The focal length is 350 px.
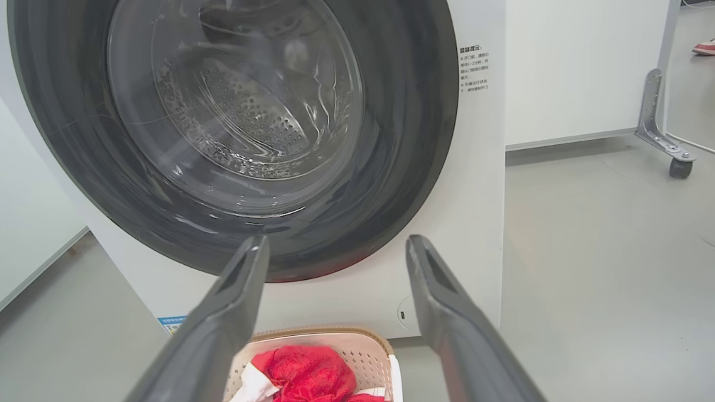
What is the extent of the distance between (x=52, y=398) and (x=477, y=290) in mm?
822

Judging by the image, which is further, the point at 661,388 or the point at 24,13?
the point at 661,388

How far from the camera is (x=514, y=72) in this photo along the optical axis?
962 mm

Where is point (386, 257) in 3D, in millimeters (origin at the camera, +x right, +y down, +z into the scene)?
(44, 85, 516)

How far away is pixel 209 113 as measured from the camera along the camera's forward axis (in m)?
0.48

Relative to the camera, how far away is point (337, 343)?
0.50 m

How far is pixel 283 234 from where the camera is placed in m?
0.48

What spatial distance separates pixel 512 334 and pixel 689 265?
379 mm

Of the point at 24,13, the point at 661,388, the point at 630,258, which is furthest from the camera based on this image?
the point at 630,258

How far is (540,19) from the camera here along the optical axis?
3.002 ft

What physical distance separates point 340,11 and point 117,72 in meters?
0.27

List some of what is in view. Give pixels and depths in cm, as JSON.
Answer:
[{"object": "basket", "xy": [377, 359], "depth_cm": 48.0}]

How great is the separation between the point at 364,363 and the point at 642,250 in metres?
0.64

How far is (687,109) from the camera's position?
3.984ft

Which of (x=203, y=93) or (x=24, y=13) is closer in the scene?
(x=24, y=13)

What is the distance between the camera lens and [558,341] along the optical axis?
0.57 m

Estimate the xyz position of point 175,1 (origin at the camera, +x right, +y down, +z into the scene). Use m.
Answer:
(-0.195, -0.214, 0.385)

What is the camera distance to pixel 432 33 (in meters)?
0.37
